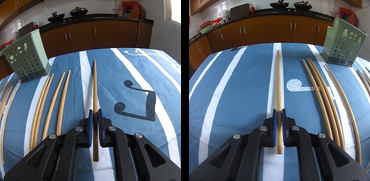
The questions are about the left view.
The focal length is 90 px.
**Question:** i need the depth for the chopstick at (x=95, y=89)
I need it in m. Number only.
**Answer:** 0.163

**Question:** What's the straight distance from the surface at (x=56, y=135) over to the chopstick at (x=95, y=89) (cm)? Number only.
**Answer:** 11.2

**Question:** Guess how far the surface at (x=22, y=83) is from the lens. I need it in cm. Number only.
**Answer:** 23.7

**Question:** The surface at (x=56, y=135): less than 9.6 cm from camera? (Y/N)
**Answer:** Y

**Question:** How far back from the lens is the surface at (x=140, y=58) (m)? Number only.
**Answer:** 0.265

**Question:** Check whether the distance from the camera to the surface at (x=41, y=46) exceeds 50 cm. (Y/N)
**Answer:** N

